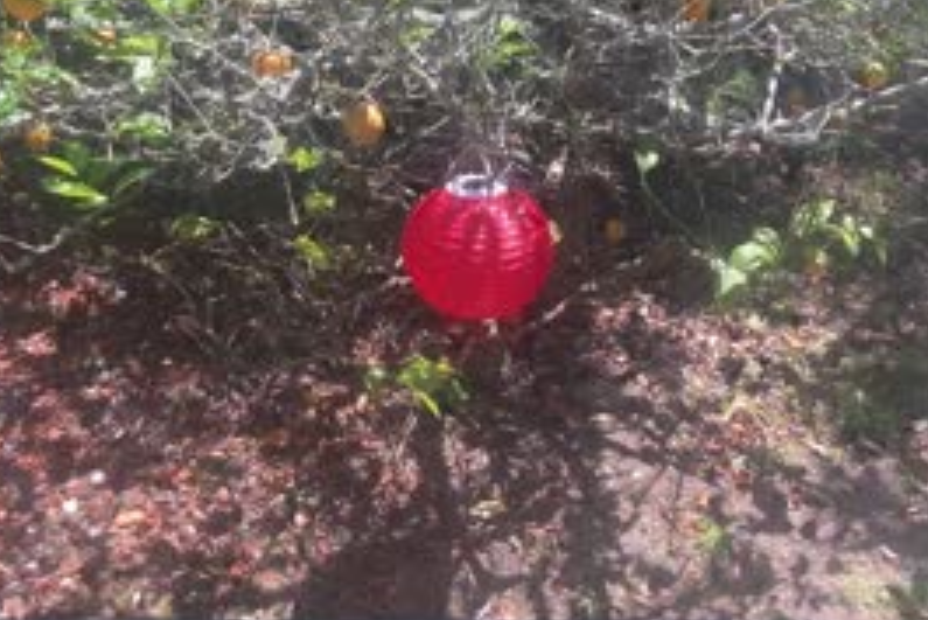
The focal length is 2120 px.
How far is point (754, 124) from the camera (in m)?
2.82
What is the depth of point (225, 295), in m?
2.83
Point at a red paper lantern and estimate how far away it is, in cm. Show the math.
Position in the image: (478, 250)
Opposite edges: (407, 229), (551, 267)
Size in the image = √((551 − 407)² + (267 − 229)²) = 149 px
Real size ≈ 20.0 cm
Distance = focal length × real size ÷ size in the image = 2120 × 20.0 ÷ 149 = 284.6 cm
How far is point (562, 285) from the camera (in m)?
2.86
